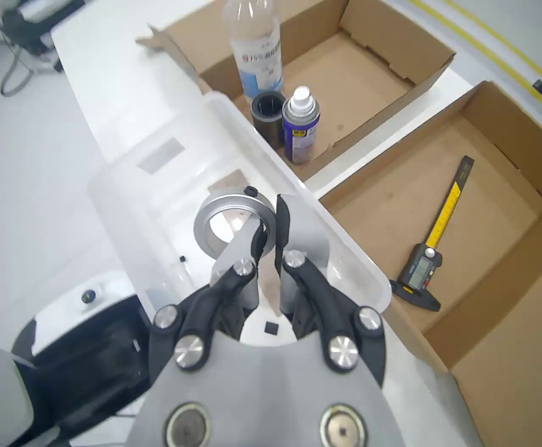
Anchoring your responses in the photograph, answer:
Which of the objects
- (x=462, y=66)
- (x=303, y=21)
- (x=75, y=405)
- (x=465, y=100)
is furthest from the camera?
(x=462, y=66)

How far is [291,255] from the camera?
0.09 meters

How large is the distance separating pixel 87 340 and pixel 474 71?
2.62 metres

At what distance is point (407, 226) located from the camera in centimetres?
27.7

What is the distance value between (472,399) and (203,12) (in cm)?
74.4

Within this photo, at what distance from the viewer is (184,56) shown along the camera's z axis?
0.28m

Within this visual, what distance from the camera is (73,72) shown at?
1.386 ft

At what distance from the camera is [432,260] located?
24.9cm

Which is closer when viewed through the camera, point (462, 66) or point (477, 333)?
point (477, 333)

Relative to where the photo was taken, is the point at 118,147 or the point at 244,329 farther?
the point at 118,147

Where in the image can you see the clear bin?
(263, 148)

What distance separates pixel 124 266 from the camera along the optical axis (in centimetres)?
20.5

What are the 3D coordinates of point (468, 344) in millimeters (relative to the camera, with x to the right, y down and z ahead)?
(201, 131, 187)

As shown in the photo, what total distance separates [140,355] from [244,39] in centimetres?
94.2

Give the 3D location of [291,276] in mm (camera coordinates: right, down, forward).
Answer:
(9, 25, 85)

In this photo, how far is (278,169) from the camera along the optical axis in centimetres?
21.9

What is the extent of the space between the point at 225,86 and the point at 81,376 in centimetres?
92.7

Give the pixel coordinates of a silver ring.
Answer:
(230, 196)

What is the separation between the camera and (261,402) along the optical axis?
0.159 feet
